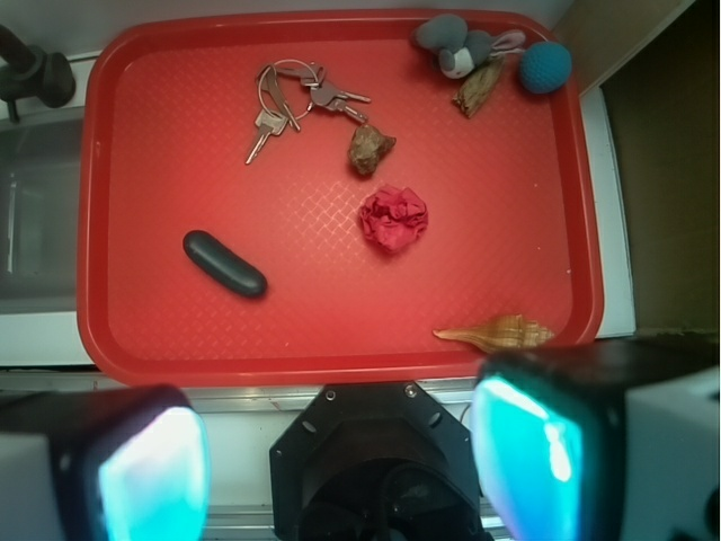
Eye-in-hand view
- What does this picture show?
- A red tray holds a bunch of keys, a crumpled red ball, a dark rounded bar, a spiral shell, a brown lump, a grey plush toy, a dry brown husk-like item and a blue textured ball, with gripper parts at the bottom edge.
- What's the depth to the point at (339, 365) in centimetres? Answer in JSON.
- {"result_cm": 27.4}
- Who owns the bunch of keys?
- The photo can't tell us who owns the keys.
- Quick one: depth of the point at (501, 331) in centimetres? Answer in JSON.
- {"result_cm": 26.2}
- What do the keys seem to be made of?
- They seem to be made of metal.
